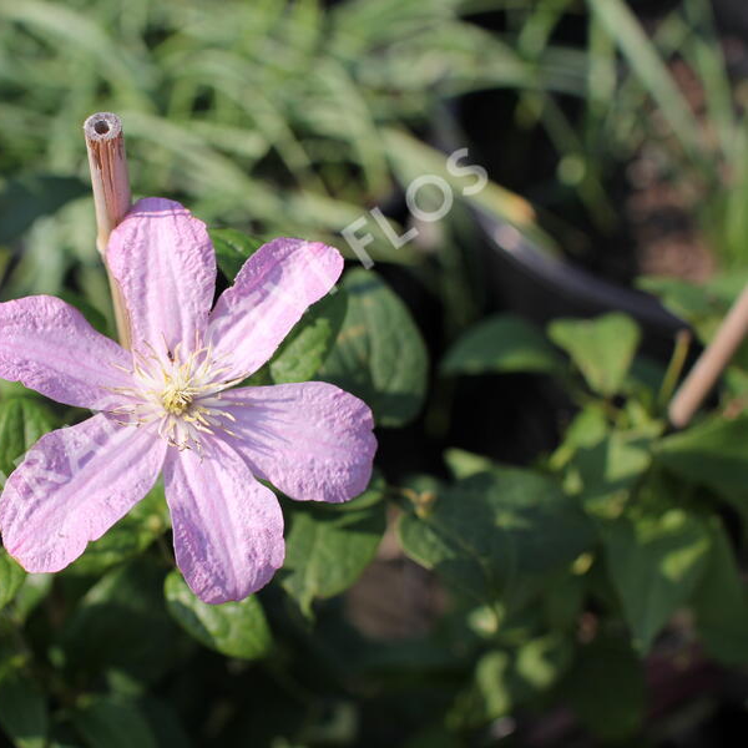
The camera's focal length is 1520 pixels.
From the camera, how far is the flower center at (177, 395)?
411 millimetres
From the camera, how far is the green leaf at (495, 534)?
450 millimetres
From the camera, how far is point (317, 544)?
449 millimetres
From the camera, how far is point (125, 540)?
445 millimetres
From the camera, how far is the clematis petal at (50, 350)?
399 millimetres
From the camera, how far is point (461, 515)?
453 millimetres
